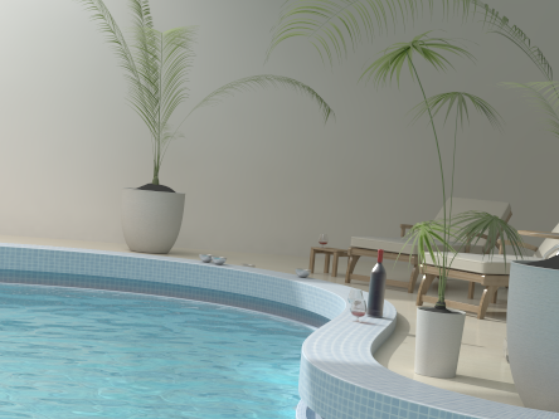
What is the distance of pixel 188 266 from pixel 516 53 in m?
5.67

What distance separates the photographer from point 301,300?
8991 millimetres

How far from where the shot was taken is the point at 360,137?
518 inches

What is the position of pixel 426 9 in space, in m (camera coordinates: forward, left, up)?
(13.26, -1.73, 2.34)

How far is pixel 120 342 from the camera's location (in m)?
7.31

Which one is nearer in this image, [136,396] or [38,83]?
[136,396]

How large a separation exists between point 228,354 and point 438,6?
726cm

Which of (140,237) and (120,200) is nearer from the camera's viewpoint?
(140,237)

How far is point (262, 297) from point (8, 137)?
4.25 meters

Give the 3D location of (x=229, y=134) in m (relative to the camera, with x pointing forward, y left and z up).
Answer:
(12.82, 0.56, 0.85)

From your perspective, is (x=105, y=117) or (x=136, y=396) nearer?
(x=136, y=396)

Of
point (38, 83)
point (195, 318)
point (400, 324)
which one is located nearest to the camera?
point (400, 324)

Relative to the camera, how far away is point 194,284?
9918 mm

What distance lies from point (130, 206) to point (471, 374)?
642 centimetres

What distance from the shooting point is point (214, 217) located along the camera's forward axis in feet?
42.1

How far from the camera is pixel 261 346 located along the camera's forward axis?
7.66 metres

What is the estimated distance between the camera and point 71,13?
40.6ft

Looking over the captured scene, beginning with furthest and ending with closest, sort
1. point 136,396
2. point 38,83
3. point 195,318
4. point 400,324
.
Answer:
point 38,83 → point 195,318 → point 400,324 → point 136,396

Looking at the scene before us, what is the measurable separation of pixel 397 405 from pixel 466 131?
30.6 feet

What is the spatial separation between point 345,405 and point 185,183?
820cm

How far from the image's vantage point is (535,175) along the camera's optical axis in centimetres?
1368

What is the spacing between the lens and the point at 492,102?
13.5m

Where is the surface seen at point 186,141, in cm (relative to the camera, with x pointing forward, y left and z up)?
(1272, 103, 76)
